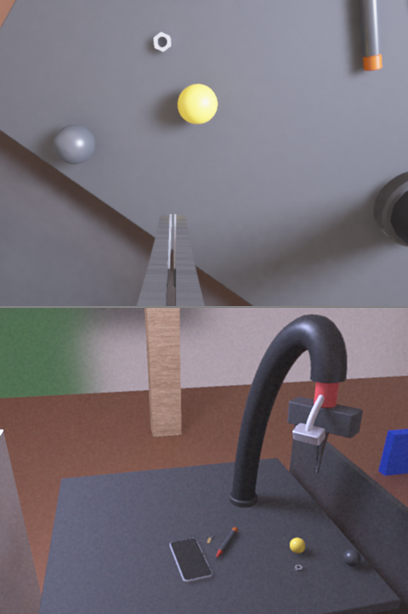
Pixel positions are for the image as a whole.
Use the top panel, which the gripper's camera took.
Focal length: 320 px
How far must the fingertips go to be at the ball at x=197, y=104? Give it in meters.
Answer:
0.202 m.
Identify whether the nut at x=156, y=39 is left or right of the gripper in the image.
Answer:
Left.
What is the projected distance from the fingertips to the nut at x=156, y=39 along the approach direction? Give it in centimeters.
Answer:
23.3 cm.
